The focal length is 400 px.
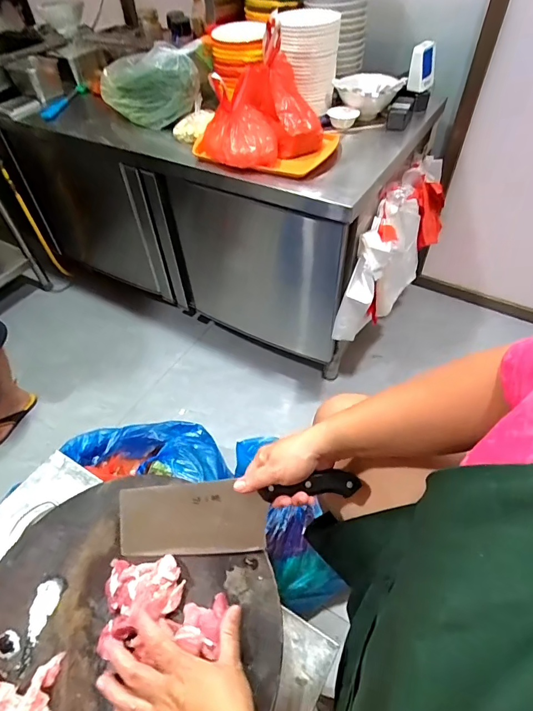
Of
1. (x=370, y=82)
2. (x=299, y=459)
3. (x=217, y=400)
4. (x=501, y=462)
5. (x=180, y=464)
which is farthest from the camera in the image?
(x=217, y=400)

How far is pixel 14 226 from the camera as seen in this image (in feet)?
5.68

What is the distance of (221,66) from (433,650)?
1.47 m

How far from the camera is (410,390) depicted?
0.42m

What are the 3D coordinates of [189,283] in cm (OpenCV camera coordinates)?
(-29.3, -27.4, 153.6)

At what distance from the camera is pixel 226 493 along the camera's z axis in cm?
49.1

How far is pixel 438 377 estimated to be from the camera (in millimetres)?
406

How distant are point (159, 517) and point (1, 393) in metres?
1.30

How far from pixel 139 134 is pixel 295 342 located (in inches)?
33.79

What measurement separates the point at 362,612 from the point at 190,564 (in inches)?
8.18

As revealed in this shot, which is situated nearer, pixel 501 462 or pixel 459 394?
pixel 501 462

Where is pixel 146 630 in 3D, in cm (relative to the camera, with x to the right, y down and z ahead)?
(-11.6, 26.7, 39.2)

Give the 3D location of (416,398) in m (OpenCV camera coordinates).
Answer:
(0.155, 0.044, 0.416)

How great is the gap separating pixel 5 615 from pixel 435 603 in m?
0.48

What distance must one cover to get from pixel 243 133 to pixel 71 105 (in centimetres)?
88.9

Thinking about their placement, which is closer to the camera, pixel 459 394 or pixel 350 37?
pixel 459 394

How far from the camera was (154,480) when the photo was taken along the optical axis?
21.23 inches

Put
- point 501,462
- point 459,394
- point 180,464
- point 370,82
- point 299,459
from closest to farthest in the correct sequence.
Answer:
point 501,462
point 459,394
point 299,459
point 180,464
point 370,82

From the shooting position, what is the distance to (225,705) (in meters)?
0.36

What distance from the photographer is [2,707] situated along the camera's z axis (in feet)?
1.26

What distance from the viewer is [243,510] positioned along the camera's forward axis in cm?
48.8

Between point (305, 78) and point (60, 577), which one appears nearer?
point (60, 577)

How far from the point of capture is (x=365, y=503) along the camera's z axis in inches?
18.97
